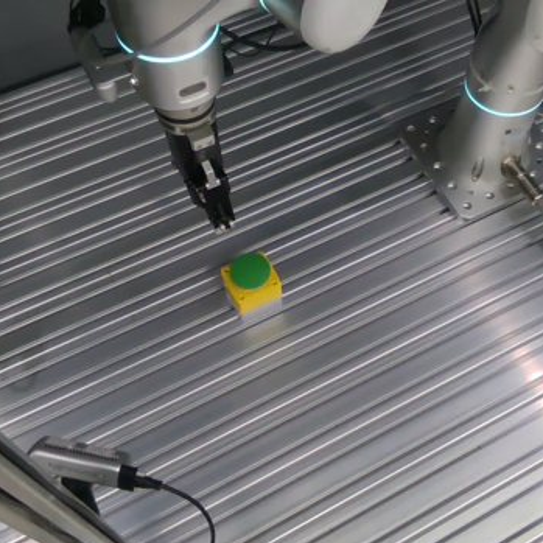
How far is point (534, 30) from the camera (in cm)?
93.1
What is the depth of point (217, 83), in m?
0.75
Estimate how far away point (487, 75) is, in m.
1.04
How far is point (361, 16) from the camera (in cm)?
64.3
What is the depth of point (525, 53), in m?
0.97
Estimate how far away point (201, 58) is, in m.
0.70
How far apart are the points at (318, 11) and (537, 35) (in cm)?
44.0
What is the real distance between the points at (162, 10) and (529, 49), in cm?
54.4
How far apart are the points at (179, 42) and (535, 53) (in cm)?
53.0
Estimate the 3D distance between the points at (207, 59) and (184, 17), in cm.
6.6
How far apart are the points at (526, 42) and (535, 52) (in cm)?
2.3
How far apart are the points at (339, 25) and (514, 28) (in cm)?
41.6
